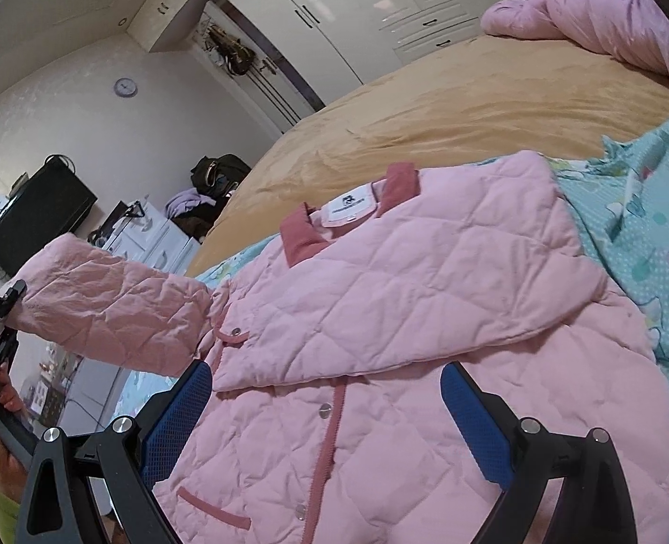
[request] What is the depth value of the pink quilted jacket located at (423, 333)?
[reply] 217 mm
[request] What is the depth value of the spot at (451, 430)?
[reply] 165 mm
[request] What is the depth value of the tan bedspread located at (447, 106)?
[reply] 576 mm
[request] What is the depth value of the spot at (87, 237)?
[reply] 1356 mm
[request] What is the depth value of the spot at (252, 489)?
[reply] 211 mm
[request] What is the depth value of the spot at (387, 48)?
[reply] 1818 mm
